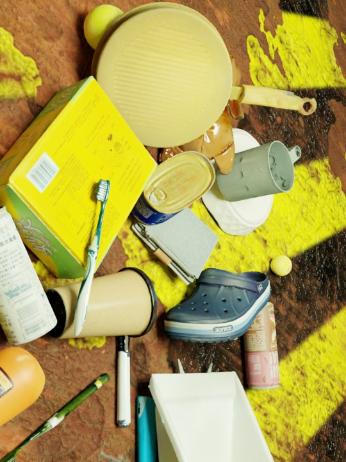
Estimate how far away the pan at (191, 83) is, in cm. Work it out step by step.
Opposite edges: (156, 3), (307, 115)
Physical size across the line of sight ≈ 27.3 cm
Apparent size = √((307 - 156)² + (115 - 3)²) = 188 px
Focal length ≈ 590 px
Distance from the camera = focal length × physical size / apparent size = 590 × 27.3 / 188 = 85.7 cm
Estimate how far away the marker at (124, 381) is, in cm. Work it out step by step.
Opposite edges: (124, 335), (123, 427)
Physical size across the line of sight ≈ 12.3 cm
Apparent size = √((124 - 123)² + (427 - 335)²) = 92 px
Distance from the camera = focal length × physical size / apparent size = 590 × 12.3 / 92 = 78.9 cm
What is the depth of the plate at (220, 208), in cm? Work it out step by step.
Opposite edges: (260, 145), (221, 229)
Physical size across the line of sight ≈ 16.8 cm
Apparent size = √((260 - 221)² + (229 - 145)²) = 93 px
Distance from the camera = focal length × physical size / apparent size = 590 × 16.8 / 93 = 106.6 cm
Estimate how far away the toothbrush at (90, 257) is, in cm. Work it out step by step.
Opposite edges: (104, 179), (78, 336)
Physical size across the line of sight ≈ 18.5 cm
Apparent size = √((104 - 78)² + (336 - 179)²) = 159 px
Distance from the camera = focal length × physical size / apparent size = 590 × 18.5 / 159 = 68.6 cm
